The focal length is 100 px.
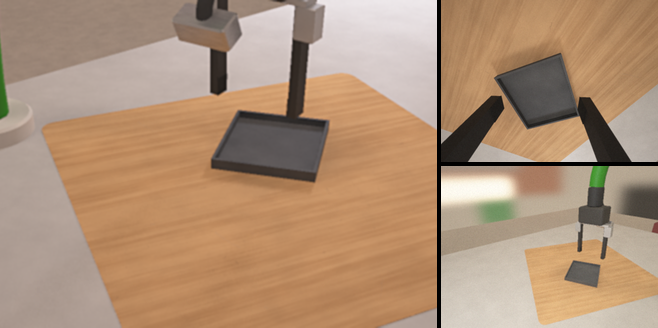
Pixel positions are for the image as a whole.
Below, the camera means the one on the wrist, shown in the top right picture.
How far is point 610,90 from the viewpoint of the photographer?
0.533 feet

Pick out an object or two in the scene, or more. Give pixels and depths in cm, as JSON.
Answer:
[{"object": "tray", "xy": [540, 92], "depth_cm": 16.0}]

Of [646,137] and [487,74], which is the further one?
[646,137]

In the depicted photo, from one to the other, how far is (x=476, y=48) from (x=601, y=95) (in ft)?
0.67

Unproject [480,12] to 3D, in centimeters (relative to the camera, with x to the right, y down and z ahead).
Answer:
(-8.2, -8.3, 11.6)

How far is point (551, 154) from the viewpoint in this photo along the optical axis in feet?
0.79

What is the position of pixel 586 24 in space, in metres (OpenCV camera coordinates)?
(0.046, -0.071, 0.122)

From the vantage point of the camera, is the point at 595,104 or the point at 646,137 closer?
the point at 595,104

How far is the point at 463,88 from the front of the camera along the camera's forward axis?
0.527 feet

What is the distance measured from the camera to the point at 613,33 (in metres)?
0.13

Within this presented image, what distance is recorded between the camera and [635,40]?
130 mm

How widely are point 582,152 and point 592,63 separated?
0.731 feet

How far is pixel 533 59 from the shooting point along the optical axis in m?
0.14

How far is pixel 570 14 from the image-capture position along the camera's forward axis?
117 mm

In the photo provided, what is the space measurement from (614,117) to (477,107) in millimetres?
259

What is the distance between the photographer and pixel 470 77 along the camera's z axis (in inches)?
6.00

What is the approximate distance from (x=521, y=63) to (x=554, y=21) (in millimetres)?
72

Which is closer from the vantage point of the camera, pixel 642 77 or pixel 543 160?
pixel 642 77
